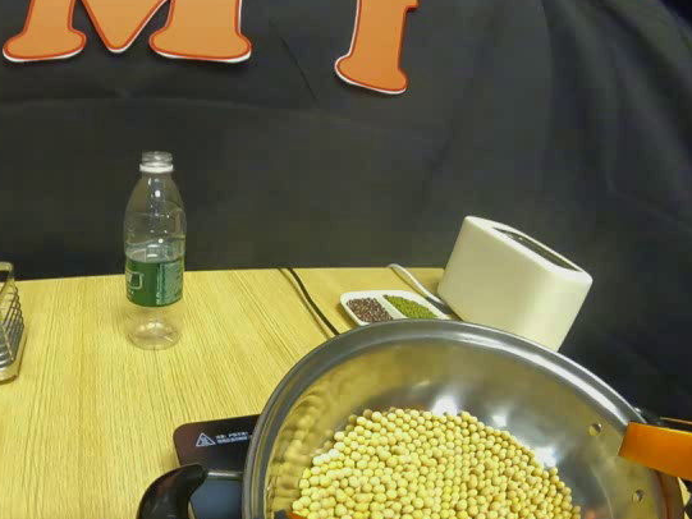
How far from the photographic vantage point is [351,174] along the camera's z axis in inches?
28.53

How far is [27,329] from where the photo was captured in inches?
14.13

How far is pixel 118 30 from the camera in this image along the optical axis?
0.446m

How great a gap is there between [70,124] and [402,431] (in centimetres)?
59.8

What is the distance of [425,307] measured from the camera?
576 mm

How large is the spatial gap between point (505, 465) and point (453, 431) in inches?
1.96

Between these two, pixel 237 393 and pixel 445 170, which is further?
pixel 445 170

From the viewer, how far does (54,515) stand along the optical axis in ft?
0.568

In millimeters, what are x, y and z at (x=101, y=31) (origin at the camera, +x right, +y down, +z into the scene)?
(-297, -402, 433)

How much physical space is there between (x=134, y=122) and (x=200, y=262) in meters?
0.290

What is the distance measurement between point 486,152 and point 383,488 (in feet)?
2.591

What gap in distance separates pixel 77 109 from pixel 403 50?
0.553 meters

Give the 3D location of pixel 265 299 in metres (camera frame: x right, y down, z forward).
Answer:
(-0.111, 0.063, 0.557)

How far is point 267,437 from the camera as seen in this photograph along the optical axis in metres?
0.150

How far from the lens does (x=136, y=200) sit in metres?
0.355

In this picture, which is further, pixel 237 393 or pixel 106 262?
pixel 106 262

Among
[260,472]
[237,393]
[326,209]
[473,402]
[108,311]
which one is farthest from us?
[326,209]

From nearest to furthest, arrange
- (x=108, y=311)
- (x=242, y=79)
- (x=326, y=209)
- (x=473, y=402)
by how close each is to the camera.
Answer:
1. (x=473, y=402)
2. (x=108, y=311)
3. (x=242, y=79)
4. (x=326, y=209)

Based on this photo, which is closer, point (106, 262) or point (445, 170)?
point (106, 262)

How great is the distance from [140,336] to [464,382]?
0.323 meters

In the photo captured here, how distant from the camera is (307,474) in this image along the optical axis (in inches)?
7.77

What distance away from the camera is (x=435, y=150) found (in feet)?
2.566

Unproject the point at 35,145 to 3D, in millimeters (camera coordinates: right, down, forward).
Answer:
(-424, -220, 454)
